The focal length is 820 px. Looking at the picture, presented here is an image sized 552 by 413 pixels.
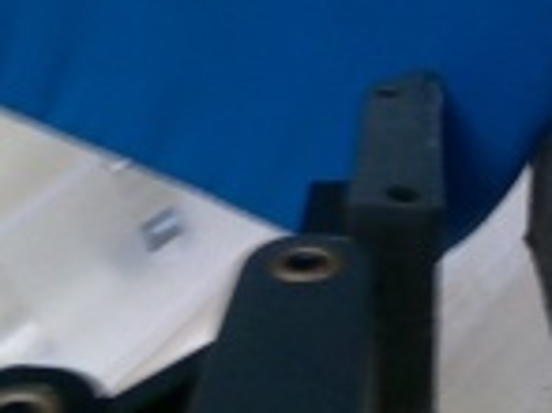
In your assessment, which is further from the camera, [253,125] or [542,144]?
[253,125]

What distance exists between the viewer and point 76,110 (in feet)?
0.566

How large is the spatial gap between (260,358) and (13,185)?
203mm

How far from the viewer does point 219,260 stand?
223mm

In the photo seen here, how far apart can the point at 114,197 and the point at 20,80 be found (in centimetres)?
3.1

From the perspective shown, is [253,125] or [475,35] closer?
[475,35]

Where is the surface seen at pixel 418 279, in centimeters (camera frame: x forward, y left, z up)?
(8.1, -1.4, -0.7)

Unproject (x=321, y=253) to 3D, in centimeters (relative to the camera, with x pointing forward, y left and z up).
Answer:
(7.8, -0.4, -0.4)

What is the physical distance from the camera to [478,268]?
0.714ft

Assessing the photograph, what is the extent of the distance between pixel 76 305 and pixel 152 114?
5.3 cm

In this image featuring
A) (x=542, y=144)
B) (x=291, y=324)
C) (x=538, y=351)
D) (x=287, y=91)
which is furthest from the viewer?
(x=538, y=351)

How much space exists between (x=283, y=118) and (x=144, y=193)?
0.166 feet

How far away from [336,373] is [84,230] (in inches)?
5.18

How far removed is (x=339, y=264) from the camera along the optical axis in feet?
0.249

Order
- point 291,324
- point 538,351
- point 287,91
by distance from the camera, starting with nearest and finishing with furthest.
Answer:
point 291,324 → point 287,91 → point 538,351

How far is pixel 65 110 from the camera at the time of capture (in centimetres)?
17.3

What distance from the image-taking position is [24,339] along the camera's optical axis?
19.2 centimetres

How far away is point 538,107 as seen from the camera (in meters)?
0.106

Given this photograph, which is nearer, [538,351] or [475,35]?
[475,35]

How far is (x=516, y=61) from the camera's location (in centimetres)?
11.0

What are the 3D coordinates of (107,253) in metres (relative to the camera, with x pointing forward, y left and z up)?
(0.194, 0.037, -0.010)

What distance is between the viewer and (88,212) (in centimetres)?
18.5
